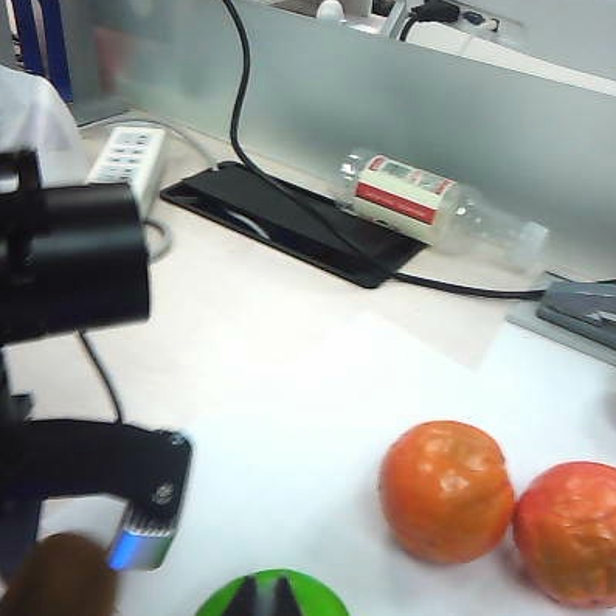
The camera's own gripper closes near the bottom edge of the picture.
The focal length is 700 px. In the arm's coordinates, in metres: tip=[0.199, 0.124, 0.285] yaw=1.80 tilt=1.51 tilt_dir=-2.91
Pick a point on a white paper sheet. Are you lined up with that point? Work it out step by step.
White paper sheet: pixel (281, 494)
Spot straight below the gripper: below the picture
Gap right in the picture ≈ -0.011 m
Gap up in the picture ≈ 0.238 m
Picture right, in the arm's axes = (cos(yaw), sin(yaw)) = (cos(1.80), sin(1.80)) = (-0.227, 0.974)
Picture up, in the arm's axes = (-sin(yaw), cos(yaw)) = (-0.974, -0.227)
Move = gap right * picture right + gap up * picture up = -0.011 * (-0.227, 0.974) + 0.238 * (-0.974, -0.227) = (-0.229, -0.065) m
New position = tip + move = (0.199, 0.124) + (-0.229, -0.065) = (-0.030, 0.059) m
Length of the move = sqrt((-0.229)^2 + (-0.065)^2) = 0.238 m
Lined up (within 0.02 m)? 0.238 >= 0.02, so no
